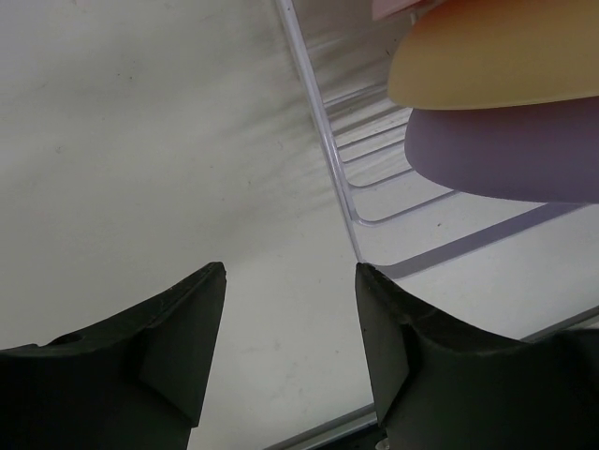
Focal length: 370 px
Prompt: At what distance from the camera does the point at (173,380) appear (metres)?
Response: 0.093 metres

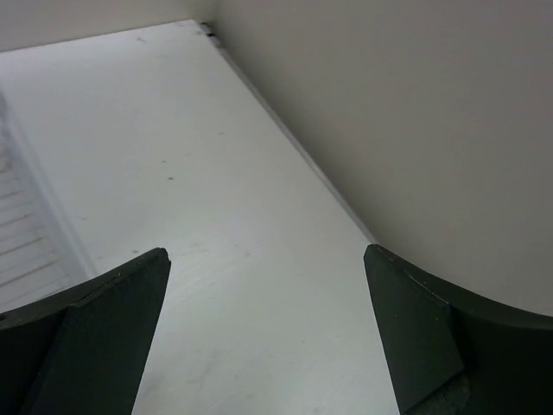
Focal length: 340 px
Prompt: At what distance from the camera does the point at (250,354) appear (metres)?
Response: 0.389 metres

